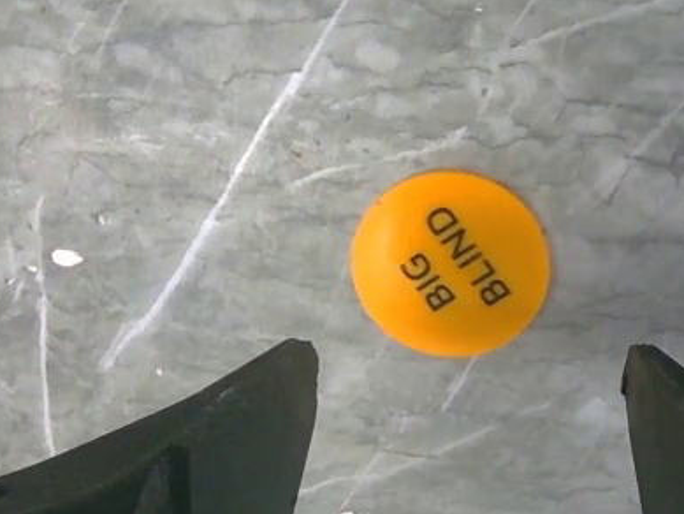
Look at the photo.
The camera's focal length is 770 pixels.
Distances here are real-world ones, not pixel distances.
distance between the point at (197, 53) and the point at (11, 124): 5 cm
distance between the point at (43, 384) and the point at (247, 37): 12 cm
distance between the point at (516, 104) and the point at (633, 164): 3 cm
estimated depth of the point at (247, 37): 18 cm
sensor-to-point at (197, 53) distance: 19 cm
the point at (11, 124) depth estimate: 21 cm
